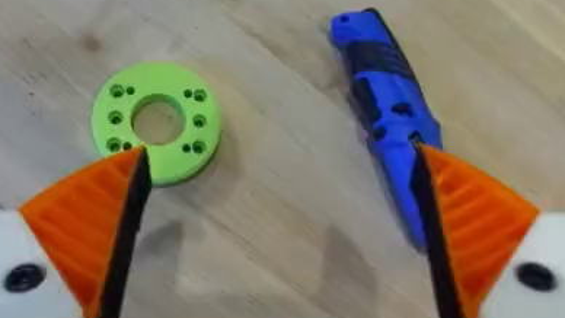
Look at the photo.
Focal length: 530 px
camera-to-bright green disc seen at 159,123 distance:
39.1 centimetres
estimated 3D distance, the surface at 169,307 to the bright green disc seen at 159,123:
13.0 centimetres
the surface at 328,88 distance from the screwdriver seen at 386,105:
5.4 centimetres
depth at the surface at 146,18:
40.8 centimetres
